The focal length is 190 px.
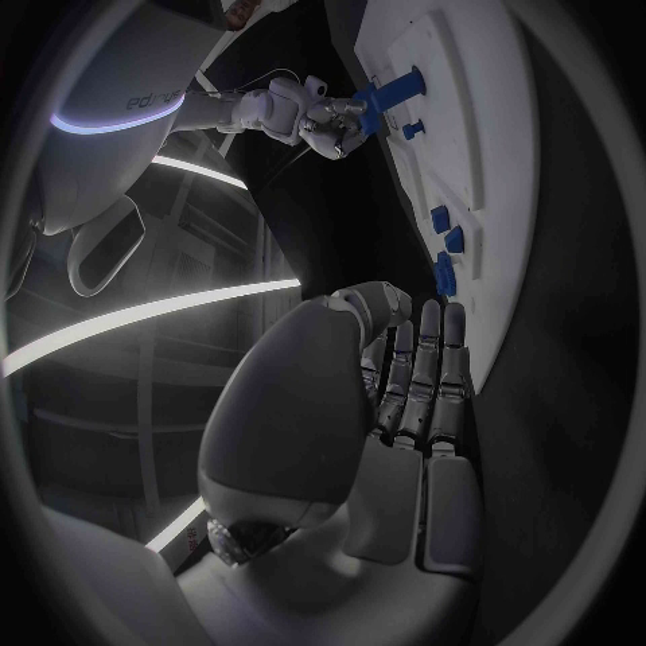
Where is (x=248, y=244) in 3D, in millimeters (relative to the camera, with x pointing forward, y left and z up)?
(2443, 1124, 940)

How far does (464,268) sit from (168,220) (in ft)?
7.674

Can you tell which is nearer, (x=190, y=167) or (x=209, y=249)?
(x=190, y=167)

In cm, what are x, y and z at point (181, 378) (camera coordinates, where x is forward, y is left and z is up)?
(132.9, 131.2, -40.0)

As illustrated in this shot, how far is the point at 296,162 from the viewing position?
3.443 feet

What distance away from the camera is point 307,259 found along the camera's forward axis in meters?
1.567

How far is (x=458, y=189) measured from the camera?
112 mm

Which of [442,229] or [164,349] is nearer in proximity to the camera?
[442,229]

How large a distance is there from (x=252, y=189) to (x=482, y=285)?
1.607m

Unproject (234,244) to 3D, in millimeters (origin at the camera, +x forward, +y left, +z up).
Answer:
(2296, 1270, 903)

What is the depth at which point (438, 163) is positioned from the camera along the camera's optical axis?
13.0 centimetres

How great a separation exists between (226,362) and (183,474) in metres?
1.125

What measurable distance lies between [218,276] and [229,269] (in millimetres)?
193

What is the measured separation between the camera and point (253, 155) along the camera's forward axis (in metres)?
1.084

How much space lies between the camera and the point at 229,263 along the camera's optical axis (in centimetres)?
219.9

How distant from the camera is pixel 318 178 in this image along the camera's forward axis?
3.537 feet

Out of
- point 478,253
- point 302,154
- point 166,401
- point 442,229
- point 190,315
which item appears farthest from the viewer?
point 190,315

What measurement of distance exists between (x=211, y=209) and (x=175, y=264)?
879mm

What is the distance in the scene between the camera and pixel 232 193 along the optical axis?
7.524 feet

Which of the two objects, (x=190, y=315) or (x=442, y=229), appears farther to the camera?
(x=190, y=315)

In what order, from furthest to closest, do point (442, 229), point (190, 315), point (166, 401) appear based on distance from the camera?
point (190, 315) > point (166, 401) > point (442, 229)

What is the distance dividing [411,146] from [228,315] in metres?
2.365

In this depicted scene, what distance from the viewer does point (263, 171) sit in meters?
1.162
